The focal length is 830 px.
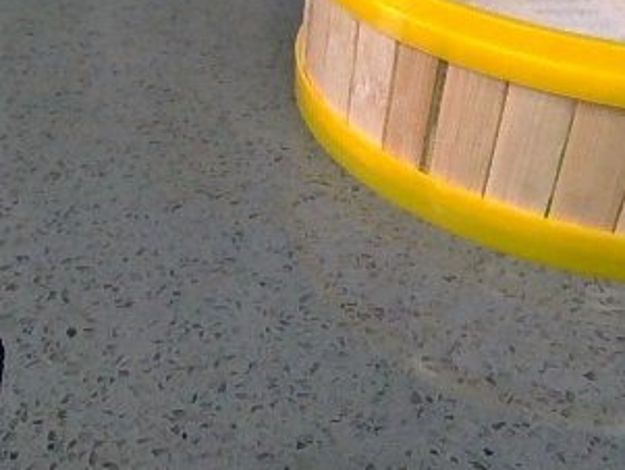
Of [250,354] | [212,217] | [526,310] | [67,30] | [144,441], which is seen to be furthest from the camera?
[67,30]

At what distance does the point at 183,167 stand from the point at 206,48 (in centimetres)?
9.3

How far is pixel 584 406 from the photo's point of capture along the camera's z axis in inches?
7.73

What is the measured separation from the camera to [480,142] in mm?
227

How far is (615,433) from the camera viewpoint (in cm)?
19.0

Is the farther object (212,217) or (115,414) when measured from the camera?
(212,217)

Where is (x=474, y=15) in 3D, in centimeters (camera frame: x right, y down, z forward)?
(4.2, -5.7, 21.3)

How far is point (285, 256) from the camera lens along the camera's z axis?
231 millimetres

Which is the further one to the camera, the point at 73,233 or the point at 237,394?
the point at 73,233

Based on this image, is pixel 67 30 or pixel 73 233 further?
pixel 67 30

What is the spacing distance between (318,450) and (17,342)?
2.99 inches

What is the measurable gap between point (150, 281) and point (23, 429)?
5.3cm

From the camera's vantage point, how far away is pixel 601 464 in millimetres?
183

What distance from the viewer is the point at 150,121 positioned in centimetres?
28.6

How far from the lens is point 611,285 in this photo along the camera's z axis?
232 mm

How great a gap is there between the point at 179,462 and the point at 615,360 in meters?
0.109

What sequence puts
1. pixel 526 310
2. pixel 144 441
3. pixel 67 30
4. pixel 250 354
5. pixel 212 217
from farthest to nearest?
pixel 67 30 > pixel 212 217 > pixel 526 310 > pixel 250 354 > pixel 144 441

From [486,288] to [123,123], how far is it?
136 mm

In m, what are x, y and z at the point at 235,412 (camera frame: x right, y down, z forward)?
(-0.017, 0.039, 0.186)

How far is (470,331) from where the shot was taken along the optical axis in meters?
0.213

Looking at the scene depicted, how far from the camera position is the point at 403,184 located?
0.813ft

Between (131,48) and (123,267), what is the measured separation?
143 mm

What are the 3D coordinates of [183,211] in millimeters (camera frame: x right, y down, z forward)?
(-38, -7, 245)
